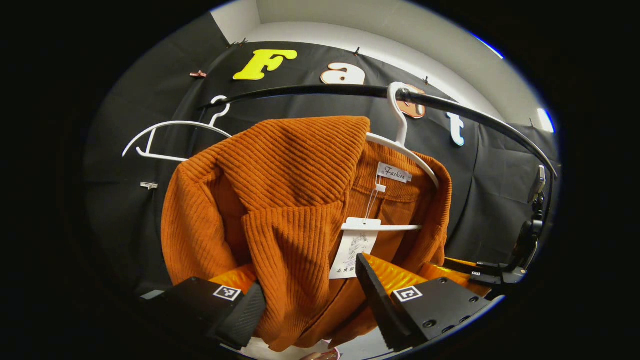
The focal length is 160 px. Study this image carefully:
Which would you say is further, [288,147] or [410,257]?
[410,257]

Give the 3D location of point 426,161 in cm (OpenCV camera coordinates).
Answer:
(13.3, -3.0, 16.6)

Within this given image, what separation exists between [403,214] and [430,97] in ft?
0.545

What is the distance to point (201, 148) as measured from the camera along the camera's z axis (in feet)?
1.909

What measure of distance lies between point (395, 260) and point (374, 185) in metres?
0.144

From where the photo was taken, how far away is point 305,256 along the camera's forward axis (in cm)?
9.3

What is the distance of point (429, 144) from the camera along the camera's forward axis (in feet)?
2.128

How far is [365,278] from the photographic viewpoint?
100mm

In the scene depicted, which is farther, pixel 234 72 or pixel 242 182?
pixel 234 72

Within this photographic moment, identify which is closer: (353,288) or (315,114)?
(353,288)

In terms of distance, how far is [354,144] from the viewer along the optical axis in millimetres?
102

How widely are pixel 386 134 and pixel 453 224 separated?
2.405 feet

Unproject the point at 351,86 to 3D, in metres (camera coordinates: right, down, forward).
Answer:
(0.038, -0.133, 0.161)

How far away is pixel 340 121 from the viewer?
4.37 inches

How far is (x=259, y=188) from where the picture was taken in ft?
0.293

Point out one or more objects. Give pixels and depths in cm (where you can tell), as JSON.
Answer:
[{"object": "empty white hanger", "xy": [170, 135]}, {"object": "orange corduroy jacket", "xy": [280, 200], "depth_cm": 9.3}, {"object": "paper tag", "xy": [352, 250], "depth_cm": 15.6}, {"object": "black rail", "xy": [320, 91], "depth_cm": 18.1}]

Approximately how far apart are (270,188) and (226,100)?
0.329 meters

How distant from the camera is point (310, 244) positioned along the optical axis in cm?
9.3
